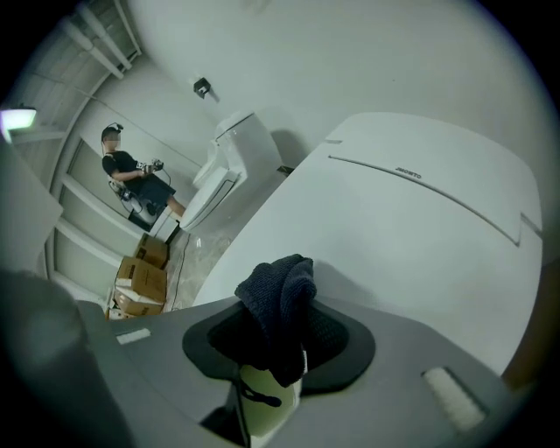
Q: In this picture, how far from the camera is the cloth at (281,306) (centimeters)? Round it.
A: 9 cm
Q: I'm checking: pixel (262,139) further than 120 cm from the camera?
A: no
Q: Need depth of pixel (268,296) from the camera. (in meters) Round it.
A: 0.09 m
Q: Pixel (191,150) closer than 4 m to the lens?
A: yes
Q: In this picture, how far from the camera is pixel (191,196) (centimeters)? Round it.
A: 207 cm
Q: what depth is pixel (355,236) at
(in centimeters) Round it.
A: 13 cm
